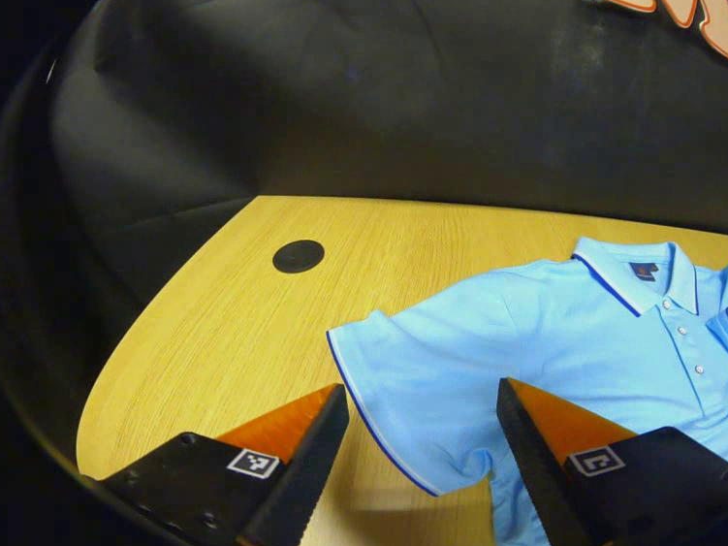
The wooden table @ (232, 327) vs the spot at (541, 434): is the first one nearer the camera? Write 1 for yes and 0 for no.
0

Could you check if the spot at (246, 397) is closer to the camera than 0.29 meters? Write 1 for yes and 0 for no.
1

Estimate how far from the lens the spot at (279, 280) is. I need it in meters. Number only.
0.290

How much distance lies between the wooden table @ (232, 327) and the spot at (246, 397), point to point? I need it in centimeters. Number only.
7.5

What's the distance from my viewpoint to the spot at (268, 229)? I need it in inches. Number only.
14.2

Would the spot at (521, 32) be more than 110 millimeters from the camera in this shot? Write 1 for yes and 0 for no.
1

